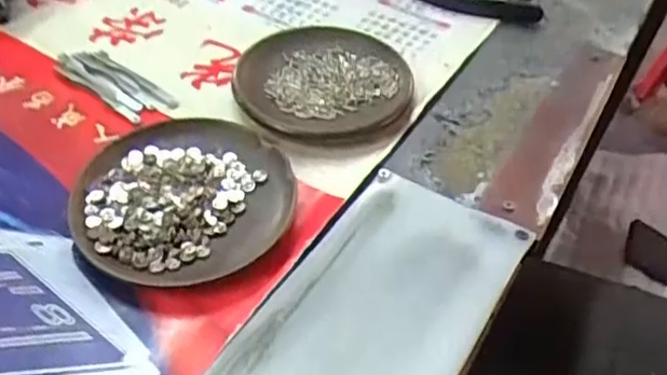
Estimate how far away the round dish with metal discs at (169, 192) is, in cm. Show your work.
Opposite edges: (67, 202), (295, 202)
Real size ≈ 12.5 cm
Size in pixels = 295 − 67 = 228 px
Focal length ≈ 640 px
Distance = focal length × real size ÷ size in pixels = 640 × 12.5 ÷ 228 = 35.1 cm
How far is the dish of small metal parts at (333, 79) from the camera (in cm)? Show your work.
Opposite edges: (232, 75), (414, 96)
Real size ≈ 12.0 cm
Size in pixels = √((414 − 232)² + (96 − 75)²) = 183 px
Distance = focal length × real size ÷ size in pixels = 640 × 12.0 ÷ 183 = 42.0 cm
